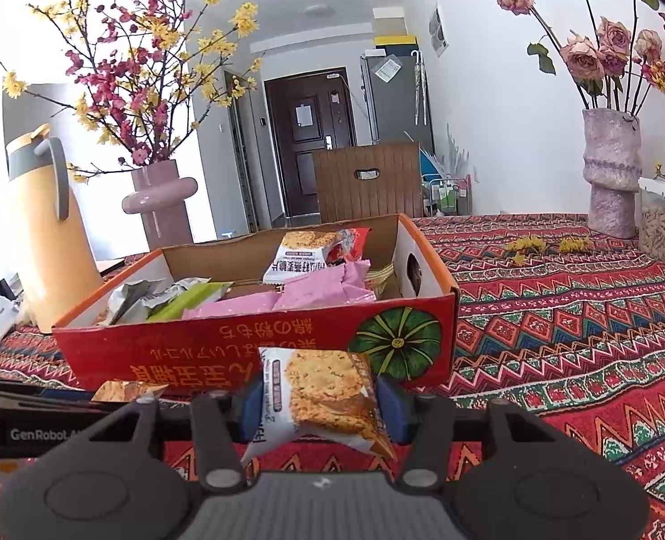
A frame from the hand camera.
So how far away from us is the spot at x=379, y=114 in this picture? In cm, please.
It's about 280.9 cm away.

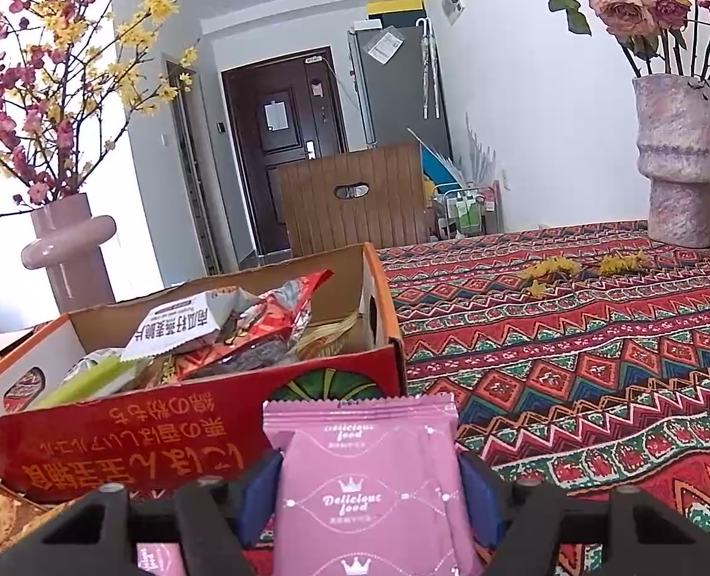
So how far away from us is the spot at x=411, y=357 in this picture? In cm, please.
It's about 33.3 cm away.

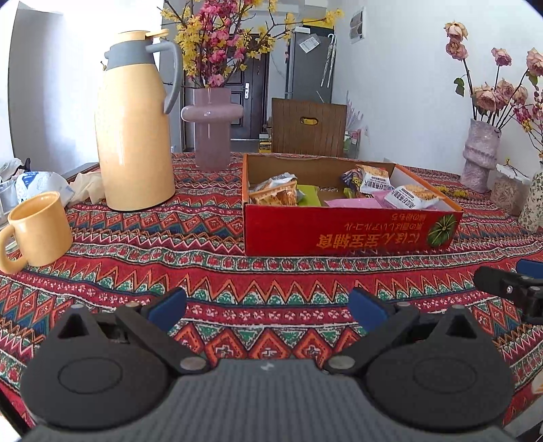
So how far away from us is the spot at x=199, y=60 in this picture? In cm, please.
It's about 44.5 cm away.

